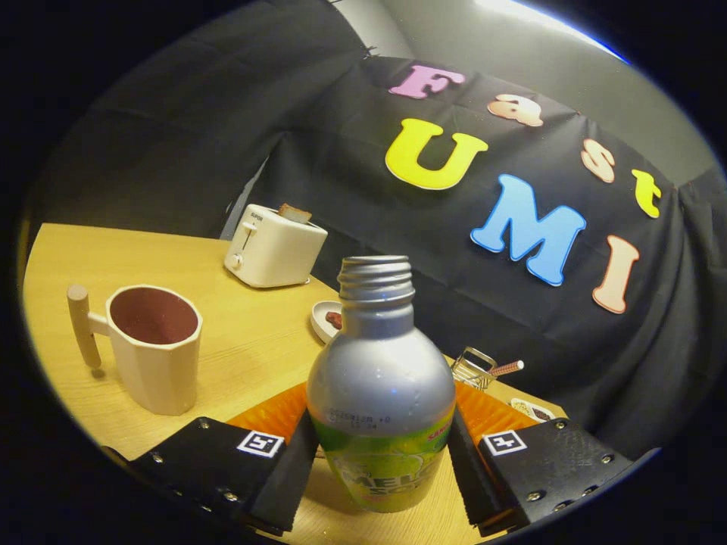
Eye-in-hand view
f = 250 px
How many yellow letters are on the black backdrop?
Two letters
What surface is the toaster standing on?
A light wooden table
Tell me how far it is between the small white dish at pixel (326, 318) and the white toaster at pixel (273, 246). Round it.
18 centimeters
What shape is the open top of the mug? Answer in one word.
Round
